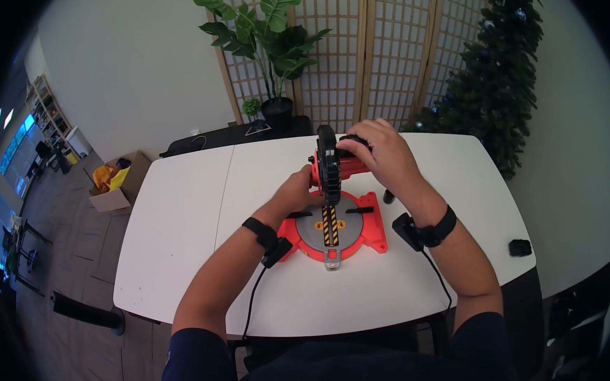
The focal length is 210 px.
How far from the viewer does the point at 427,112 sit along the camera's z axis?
43.53 inches

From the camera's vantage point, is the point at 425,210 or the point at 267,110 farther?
the point at 267,110

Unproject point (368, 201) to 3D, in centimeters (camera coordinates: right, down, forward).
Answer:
(15.4, 2.6, 50.4)

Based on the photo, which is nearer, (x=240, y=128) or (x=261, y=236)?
(x=261, y=236)

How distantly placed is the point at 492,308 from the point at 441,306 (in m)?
0.22

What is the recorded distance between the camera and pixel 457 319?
23.6 centimetres

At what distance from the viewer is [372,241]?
1.503ft

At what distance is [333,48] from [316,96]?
0.32 metres

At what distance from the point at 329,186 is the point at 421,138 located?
58.0cm

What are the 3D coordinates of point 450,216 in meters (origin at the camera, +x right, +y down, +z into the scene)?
(0.214, 0.036, 0.260)

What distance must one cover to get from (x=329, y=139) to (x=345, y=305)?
352 millimetres

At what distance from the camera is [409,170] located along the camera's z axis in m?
0.26

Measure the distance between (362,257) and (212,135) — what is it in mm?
1255

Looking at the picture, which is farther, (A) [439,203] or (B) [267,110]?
(B) [267,110]

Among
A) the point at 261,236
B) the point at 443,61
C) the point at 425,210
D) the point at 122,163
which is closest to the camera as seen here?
the point at 425,210

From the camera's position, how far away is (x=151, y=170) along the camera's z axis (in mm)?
677

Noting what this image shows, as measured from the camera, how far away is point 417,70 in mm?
1050

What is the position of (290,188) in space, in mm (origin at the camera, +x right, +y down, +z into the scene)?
(-30, -4, 431)

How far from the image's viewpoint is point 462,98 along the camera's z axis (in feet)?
2.27

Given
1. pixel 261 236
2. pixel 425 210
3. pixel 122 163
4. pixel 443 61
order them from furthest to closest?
1. pixel 122 163
2. pixel 443 61
3. pixel 261 236
4. pixel 425 210

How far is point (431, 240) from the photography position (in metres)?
0.27

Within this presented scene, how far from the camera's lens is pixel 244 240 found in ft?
1.12

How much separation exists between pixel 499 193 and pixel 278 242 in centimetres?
73.0
